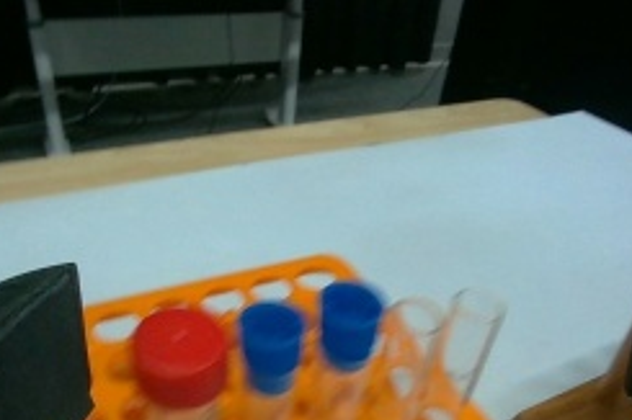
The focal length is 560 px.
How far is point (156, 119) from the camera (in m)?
1.963
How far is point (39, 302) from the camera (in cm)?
7.7
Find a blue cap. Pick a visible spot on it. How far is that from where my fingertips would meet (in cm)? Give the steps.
Where the fingertips would meet: at (352, 303), depth ≈ 11.4 cm
Blue cap: at (272, 323), depth ≈ 13.2 cm
Ahead = object depth - fingertip depth = 13.2 - 11.4 = 1.8 cm
Right of the fingertips ≈ -1.7 cm
Down from the fingertips ≈ 0.6 cm
Straight-line distance = √(ahead² + right² + down²) = √(1.8² + (-1.7)² + 0.6²) = 2.5 cm
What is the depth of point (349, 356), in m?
0.137
